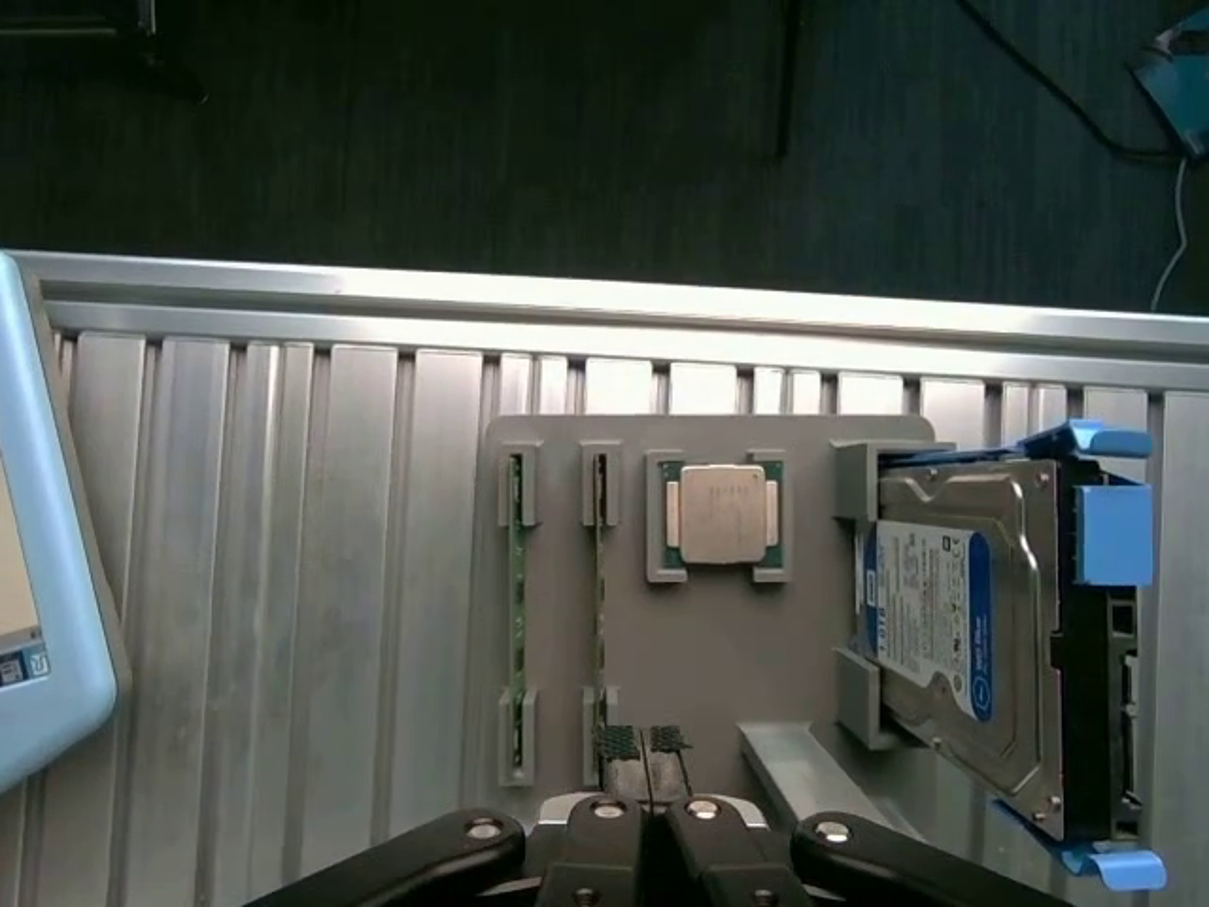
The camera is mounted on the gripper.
Given a 20 mm finger opening, is the square silver processor chip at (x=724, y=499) narrow enough?
1. No
2. Yes
=> 1
Would a robot that picked up the hard drive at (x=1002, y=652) and carried it to the square silver processor chip need to move it farther from the camera or closer to the camera?
1. closer
2. farther
=> 2
To bring the square silver processor chip to the hard drive, is the motion to the right or to the left in the image?
1. right
2. left
=> 1
